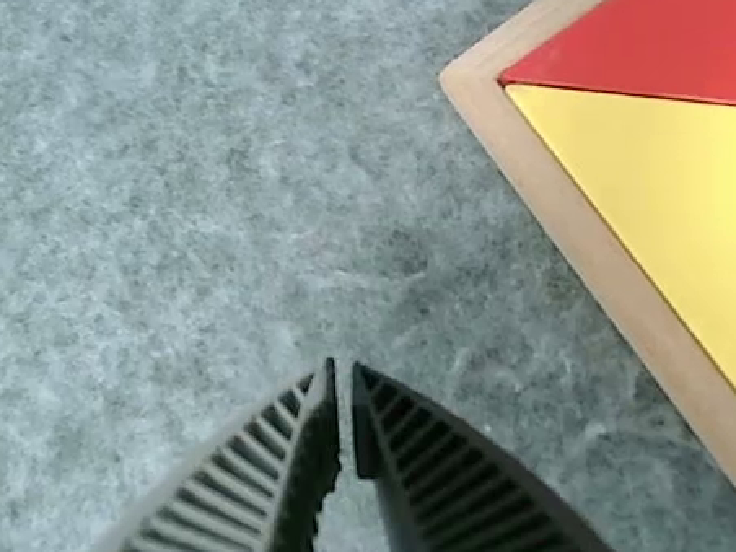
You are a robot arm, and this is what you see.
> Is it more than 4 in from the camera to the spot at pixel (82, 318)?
yep
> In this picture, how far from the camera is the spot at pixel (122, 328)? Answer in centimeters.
18.9 cm
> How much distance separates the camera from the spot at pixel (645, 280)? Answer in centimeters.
15.0 cm
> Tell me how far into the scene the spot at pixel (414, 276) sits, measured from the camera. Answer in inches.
6.7 in
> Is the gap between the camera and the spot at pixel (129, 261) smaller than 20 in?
yep
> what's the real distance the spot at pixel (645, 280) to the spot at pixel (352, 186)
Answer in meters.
0.072 m
